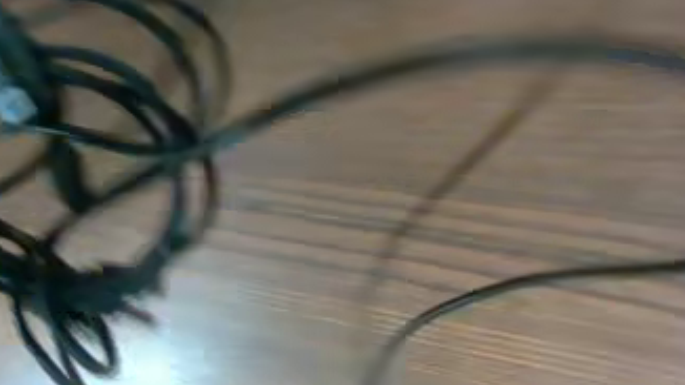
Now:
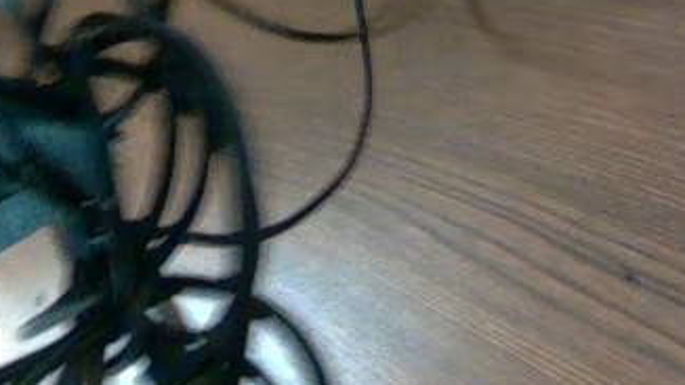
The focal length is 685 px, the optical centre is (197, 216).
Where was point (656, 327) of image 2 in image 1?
[280, 237]
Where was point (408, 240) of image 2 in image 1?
[123, 238]
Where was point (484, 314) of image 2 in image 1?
[184, 274]
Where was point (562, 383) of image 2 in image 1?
[243, 304]
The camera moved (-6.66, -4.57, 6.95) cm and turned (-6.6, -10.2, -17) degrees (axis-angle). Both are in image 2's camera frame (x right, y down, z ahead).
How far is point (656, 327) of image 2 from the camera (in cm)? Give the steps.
Same point in image 1: (280, 237)
Lens distortion: small
Without the rotation = (280, 237) rotated by (6.6, 10.2, 17) degrees = (408, 201)
Disparity in x = 408 - 656 = -248 px
Pixels from centre = 408 - 197 = 211 px
Depth = (focal length · move right - pixels from centre · move ahead) / disparity = (685 · (-6.66) - 211 · 6.95) / (-248) = (-4562.1 - 1466.45) / (-248) = -6028.55 / (-248) = 24.3 cm
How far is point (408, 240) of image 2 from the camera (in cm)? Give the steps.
Same point in image 1: (123, 238)
Lens distortion: small
Without the rotation = (123, 238) rotated by (6.6, 10.2, 17) degrees = (252, 155)
Disparity in x = 252 - 408 = -156 px
Pixels from centre = 252 - 197 = 55 px
Depth = (focal length · move right - pixels from centre · move ahead) / disparity = (685 · (-6.66) - 55 · 6.95) / (-156) = (-4562.1 - 382.25) / (-156) = -4944.35 / (-156) = 31.7 cm
